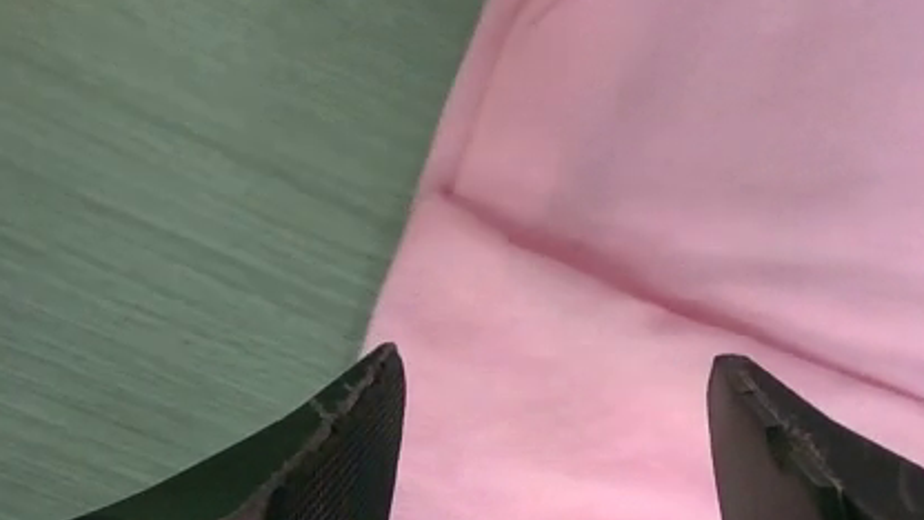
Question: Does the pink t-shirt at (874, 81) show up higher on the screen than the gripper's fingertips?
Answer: yes

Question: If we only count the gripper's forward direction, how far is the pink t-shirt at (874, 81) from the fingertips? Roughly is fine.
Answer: 7 centimeters

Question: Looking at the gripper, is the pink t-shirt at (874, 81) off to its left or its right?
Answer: right

